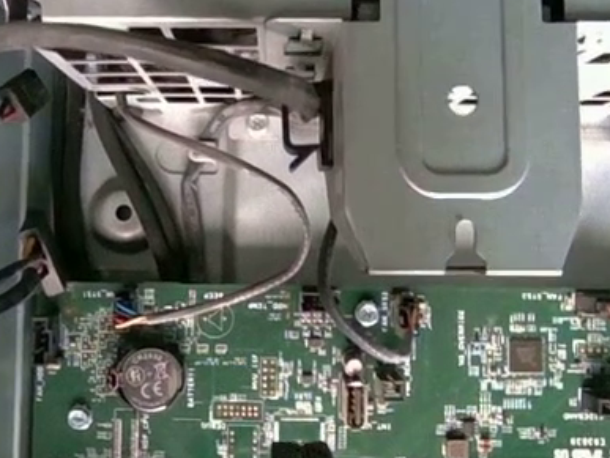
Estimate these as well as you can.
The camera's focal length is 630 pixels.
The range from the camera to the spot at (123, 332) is 20.6 cm.
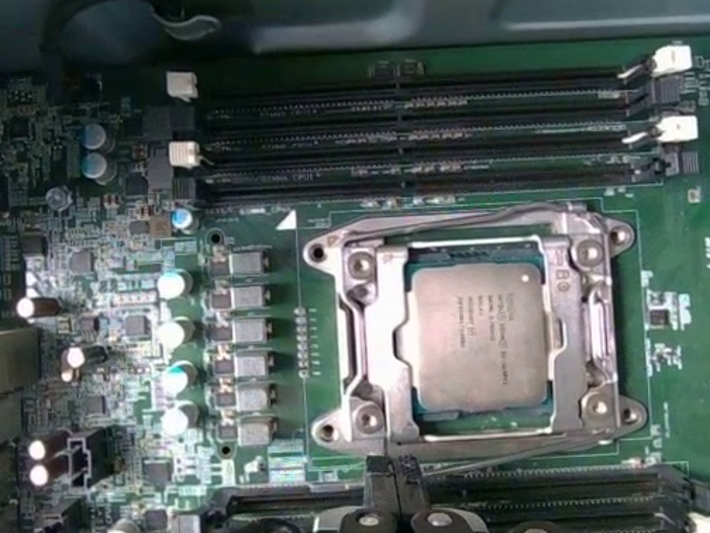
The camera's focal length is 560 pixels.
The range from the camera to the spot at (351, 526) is 10.2 cm.
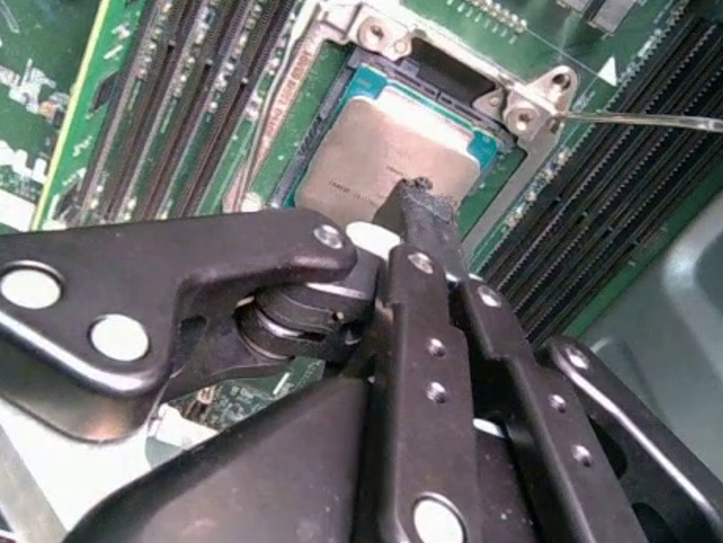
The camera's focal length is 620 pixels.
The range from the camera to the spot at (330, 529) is 6.4 cm.
